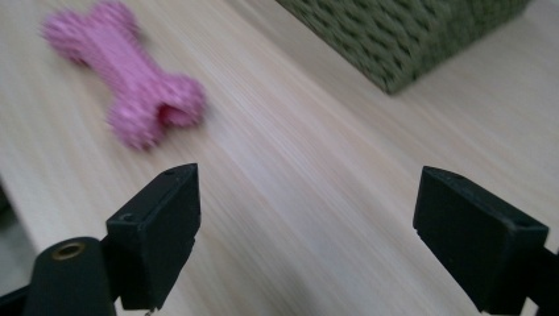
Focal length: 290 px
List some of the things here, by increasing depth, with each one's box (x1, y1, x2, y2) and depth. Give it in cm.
1. pink bone toy: [44, 1, 204, 149], 16.5 cm
2. green woven basket: [277, 0, 530, 93], 20.7 cm

